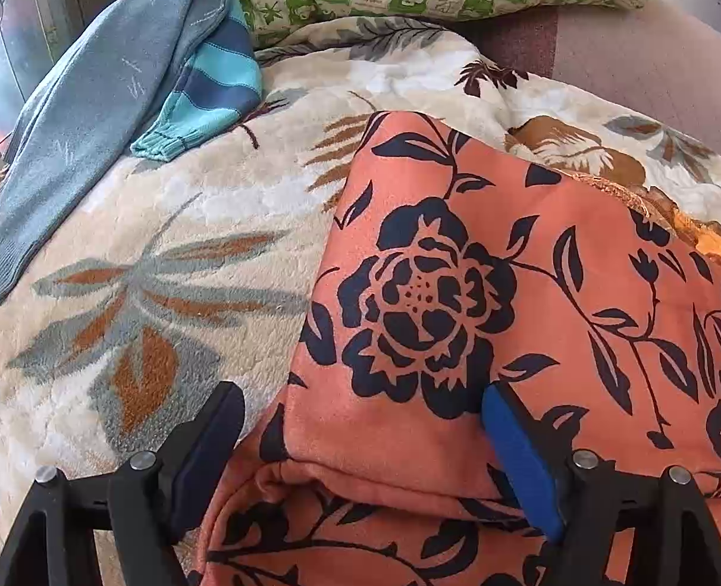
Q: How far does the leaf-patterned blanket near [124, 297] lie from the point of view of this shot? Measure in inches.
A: 6.1 in, roughly.
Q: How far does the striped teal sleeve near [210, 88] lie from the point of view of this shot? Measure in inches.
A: 11.0 in, roughly.
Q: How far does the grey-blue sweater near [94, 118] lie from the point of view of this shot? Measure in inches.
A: 9.7 in, roughly.
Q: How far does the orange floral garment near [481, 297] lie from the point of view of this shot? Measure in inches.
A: 5.1 in, roughly.
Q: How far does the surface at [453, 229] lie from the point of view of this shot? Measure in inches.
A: 5.2 in, roughly.
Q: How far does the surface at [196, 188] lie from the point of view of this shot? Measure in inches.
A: 8.1 in, roughly.
